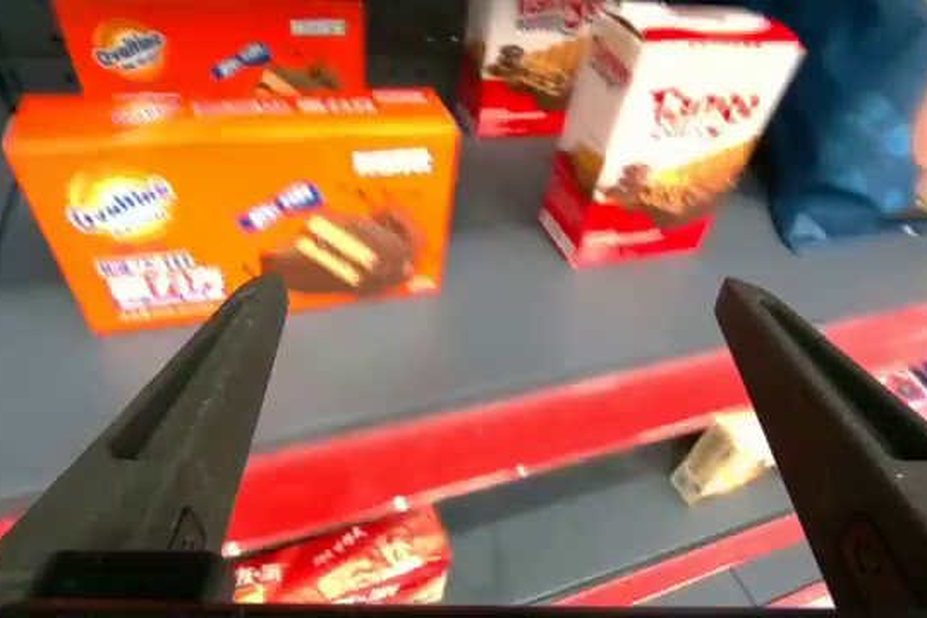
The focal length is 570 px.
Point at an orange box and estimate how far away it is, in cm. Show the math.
Location: (191, 194)
Opposite edges: (34, 214), (449, 207)
Size in pixels = √((449 − 34)² + (214 − 207)²) = 415 px
Actual size ≈ 17.8 cm
Depth = focal length × actual size / size in pixels = 570 × 17.8 / 415 = 24.4 cm
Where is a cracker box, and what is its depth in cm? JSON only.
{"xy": [687, 69], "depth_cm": 28.1}
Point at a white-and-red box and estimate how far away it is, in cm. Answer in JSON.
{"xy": [527, 40], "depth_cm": 43.3}
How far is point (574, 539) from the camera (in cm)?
65.6
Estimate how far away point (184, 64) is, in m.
0.372
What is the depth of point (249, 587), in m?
0.479
